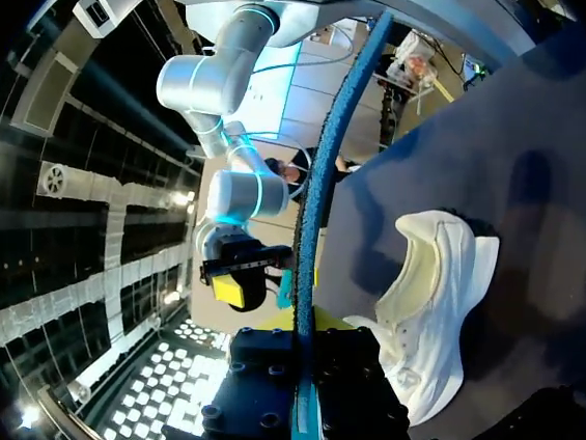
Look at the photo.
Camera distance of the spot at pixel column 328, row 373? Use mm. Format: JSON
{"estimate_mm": 61}
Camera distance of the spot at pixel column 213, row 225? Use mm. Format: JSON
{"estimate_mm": 410}
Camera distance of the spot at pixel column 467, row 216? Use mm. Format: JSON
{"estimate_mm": 230}
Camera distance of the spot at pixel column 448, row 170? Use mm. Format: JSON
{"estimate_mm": 282}
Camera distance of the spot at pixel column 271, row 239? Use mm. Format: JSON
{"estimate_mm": 2294}
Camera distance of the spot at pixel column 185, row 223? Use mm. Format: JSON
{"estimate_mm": 6646}
